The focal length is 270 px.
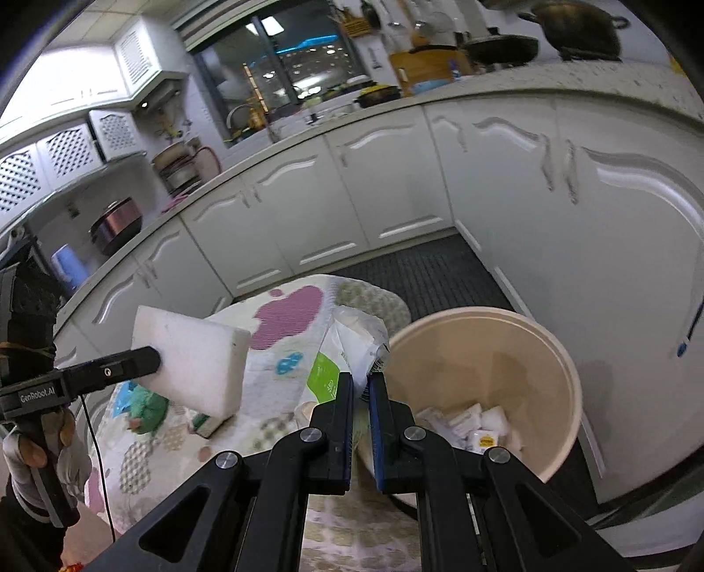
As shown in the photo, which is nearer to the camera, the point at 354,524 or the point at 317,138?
the point at 354,524

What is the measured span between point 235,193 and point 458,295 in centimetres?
116.5

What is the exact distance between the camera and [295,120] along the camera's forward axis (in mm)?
1341

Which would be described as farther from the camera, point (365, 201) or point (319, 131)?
point (365, 201)

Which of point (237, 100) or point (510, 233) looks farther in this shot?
point (237, 100)

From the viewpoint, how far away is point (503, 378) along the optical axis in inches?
15.33

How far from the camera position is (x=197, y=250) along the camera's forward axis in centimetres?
137.1

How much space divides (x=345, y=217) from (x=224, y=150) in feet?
3.591

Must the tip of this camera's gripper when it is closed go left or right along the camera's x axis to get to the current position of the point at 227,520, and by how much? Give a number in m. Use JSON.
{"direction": "left", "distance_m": 0.032}

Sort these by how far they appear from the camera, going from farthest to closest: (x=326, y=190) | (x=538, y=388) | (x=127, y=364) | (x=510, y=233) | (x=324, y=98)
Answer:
(x=324, y=98) > (x=326, y=190) > (x=510, y=233) > (x=538, y=388) > (x=127, y=364)

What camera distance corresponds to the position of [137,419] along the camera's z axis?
273 millimetres

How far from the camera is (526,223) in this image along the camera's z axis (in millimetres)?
532

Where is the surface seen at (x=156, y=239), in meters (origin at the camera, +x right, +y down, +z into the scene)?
(-0.989, -0.370, 1.061)

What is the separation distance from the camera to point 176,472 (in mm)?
232

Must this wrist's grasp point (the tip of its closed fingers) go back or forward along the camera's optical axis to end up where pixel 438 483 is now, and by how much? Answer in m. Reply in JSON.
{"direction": "back", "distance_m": 0.073}

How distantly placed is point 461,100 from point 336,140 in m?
0.650

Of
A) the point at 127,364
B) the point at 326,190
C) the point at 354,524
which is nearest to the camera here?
the point at 127,364

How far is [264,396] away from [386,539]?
0.652 ft

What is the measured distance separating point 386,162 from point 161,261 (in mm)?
1189

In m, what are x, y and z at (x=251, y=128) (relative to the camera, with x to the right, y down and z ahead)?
(-0.691, -1.245, 1.426)

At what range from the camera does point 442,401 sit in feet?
1.506

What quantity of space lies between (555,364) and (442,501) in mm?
308

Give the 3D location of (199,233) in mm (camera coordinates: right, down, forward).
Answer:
(-883, -452, 1327)

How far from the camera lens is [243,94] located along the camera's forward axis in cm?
134.0

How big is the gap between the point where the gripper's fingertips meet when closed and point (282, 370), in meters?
0.195

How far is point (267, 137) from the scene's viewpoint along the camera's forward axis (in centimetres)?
143.9

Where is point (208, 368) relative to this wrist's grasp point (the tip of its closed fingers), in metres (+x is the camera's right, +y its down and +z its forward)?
(-0.089, -0.003, 0.017)
